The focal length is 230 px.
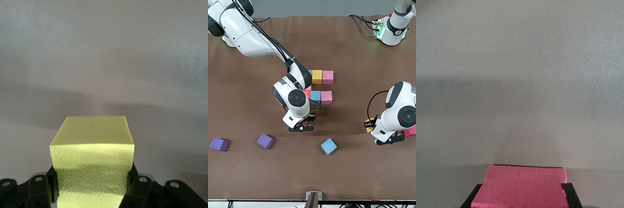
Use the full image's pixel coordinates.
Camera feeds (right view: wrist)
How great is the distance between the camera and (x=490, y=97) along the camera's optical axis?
0.597 ft

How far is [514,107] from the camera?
0.594 feet

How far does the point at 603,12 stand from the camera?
6.62 inches

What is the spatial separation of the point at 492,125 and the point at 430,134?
2.00 inches

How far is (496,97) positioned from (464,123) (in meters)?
0.032

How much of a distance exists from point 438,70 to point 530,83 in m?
0.072

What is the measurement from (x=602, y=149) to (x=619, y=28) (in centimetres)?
9.4

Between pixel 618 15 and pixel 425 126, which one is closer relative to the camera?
pixel 618 15

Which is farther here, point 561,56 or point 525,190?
point 561,56

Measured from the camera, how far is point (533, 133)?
182 millimetres

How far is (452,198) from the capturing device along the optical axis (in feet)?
0.633

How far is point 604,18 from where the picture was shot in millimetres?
168

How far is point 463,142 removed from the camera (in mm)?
187

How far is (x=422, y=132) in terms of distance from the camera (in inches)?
7.46

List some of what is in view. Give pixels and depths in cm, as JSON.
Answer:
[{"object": "reddish-pink block", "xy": [519, 204], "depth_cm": 12.5}]

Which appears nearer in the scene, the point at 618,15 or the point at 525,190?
the point at 525,190

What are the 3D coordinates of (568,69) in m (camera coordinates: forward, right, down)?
(0.175, 0.037, -0.027)

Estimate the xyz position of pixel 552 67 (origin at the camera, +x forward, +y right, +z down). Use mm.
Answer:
(176, 25, -28)
